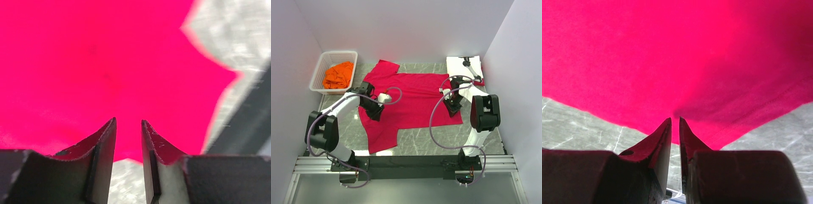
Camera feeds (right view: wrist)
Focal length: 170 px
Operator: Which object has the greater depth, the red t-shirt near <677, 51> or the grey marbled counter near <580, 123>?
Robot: the grey marbled counter
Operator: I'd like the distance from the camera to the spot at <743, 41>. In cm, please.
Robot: 10.3 cm
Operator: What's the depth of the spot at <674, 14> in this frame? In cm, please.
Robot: 9.6 cm
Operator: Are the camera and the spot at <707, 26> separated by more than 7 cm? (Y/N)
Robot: Y
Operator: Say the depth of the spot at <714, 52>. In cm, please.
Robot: 11.1 cm
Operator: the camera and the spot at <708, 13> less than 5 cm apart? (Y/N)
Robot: N
